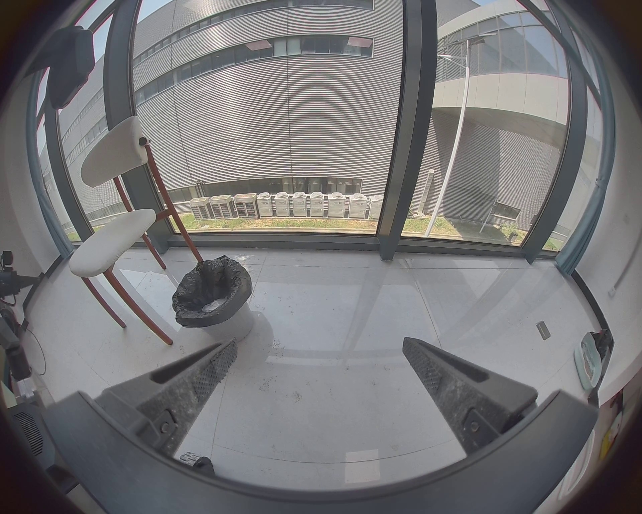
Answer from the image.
distance camera pixel (361, 305)
Tell me briefly.
Approximately 718 millimetres.

how far is pixel (244, 300) from pixel (366, 99) in real life
Tell me briefly.
Approximately 925 millimetres.

quick q: pixel (244, 300) under 200 millimetres from the cam? True or false?
false

distance camera pixel (225, 210)
Tell me briefly.
Somewhere near 951 millimetres.

Which is farther out, pixel (209, 162) or pixel (366, 99)? Answer in a sentence.
Pixel (209, 162) is the more distant one.

How far away from the viewer does pixel (385, 204) sit? Answer in a sentence.
The depth is 874 millimetres.

How far is pixel (209, 162) to pixel (361, 305)? Answer in a sentence.
The distance is about 1052 millimetres.

